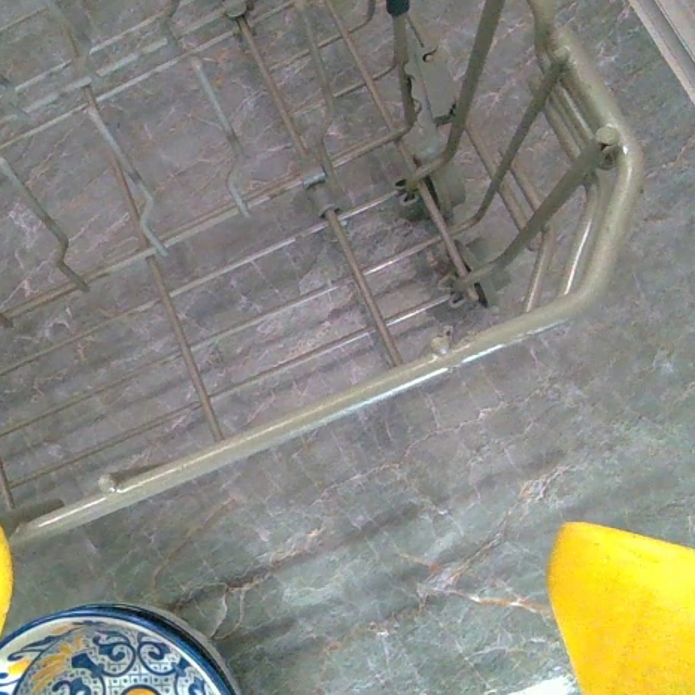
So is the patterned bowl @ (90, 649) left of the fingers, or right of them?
Left.
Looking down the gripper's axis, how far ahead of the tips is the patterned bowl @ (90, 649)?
9.2 centimetres.
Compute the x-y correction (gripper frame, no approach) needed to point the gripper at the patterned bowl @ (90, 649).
7.9 centimetres left and 15.4 centimetres down.
